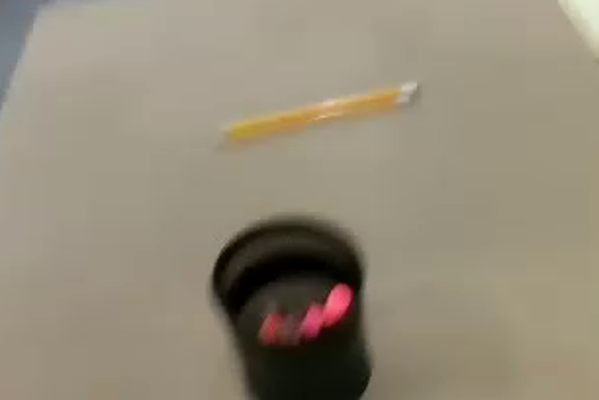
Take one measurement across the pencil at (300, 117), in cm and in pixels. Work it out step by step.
Physical span ~ 17.1 cm
Opposite edges: (225, 135), (416, 92)
Span in pixels = sqrt((416 - 225)**2 + (135 - 92)**2) = 196 px
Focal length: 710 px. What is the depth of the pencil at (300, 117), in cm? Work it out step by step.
Depth = focal length * physical span / span in pixels = 710 * 17.1 / 196 = 61.9 cm
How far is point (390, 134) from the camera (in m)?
0.573
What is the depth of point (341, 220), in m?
0.525
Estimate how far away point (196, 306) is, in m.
0.495
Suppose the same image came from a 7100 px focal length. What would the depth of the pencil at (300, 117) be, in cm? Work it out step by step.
Depth = focal length * physical span / span in pixels = 7100 * 17.1 / 196 = 619.4 cm
